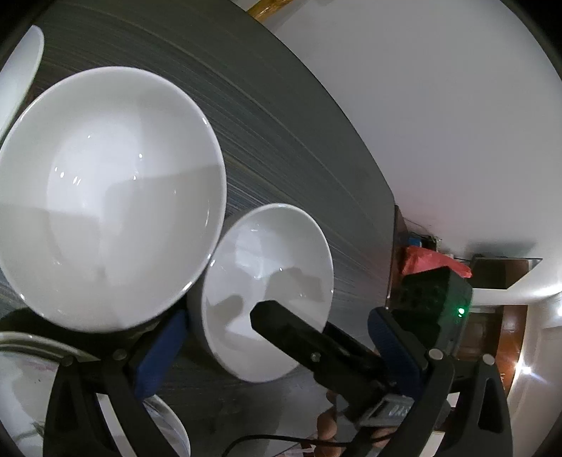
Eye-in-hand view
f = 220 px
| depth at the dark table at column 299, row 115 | 27.3 cm |
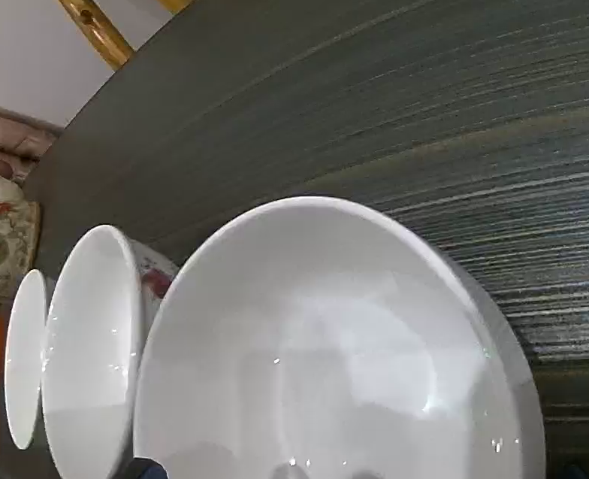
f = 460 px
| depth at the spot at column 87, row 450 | 18.4 cm |
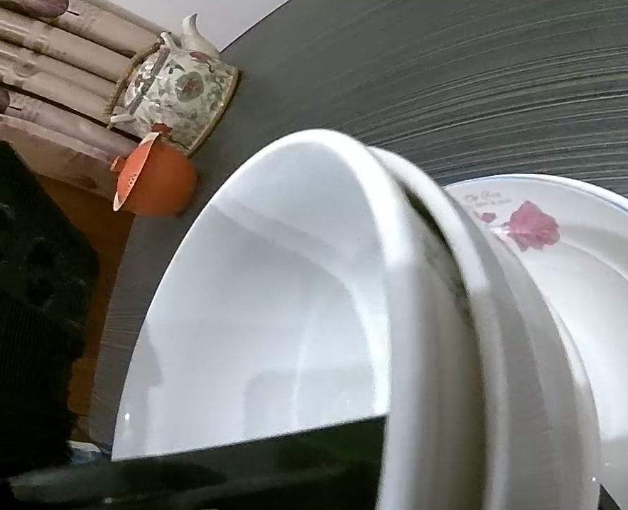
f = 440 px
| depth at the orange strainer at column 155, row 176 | 41.5 cm |
